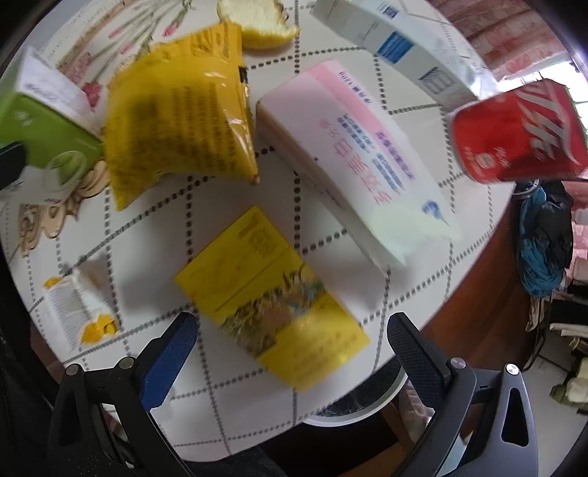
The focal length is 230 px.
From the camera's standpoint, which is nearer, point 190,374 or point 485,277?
point 190,374

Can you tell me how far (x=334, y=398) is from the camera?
0.147 meters

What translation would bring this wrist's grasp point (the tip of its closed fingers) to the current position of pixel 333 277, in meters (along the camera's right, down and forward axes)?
(0.023, -0.020, 0.003)

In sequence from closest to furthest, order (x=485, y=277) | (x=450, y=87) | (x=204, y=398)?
(x=450, y=87) → (x=204, y=398) → (x=485, y=277)

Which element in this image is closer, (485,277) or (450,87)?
(450,87)

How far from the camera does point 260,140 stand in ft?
0.381

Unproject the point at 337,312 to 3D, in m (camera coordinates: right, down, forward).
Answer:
(0.028, 0.039, 0.133)

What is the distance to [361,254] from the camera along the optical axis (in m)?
0.133

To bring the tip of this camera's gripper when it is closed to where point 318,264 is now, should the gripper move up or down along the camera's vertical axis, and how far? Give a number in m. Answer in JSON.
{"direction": "up", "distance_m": 0.028}

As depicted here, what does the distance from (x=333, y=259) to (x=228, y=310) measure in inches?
2.69

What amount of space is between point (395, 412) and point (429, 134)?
589 mm

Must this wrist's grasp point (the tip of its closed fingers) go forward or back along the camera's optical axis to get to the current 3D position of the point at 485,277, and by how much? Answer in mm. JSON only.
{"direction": "forward", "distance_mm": 551}

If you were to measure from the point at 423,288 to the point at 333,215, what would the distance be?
87 millimetres

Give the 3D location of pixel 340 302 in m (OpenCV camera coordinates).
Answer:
(0.030, 0.033, 0.135)

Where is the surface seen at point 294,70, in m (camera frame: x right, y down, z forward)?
(0.001, -0.115, 0.112)

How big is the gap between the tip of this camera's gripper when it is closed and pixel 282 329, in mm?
14

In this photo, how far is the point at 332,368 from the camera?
0.458ft

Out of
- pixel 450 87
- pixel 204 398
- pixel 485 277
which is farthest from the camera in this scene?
pixel 485 277

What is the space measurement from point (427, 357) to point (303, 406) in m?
0.118

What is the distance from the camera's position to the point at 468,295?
2.210 feet

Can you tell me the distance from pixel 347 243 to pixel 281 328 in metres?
0.064

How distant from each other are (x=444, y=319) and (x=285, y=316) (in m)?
0.808

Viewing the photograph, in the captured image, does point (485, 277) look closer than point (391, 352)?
No

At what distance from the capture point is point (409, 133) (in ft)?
0.416

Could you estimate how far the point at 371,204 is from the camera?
99mm

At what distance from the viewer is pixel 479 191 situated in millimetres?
141

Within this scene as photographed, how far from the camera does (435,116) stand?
0.128 meters
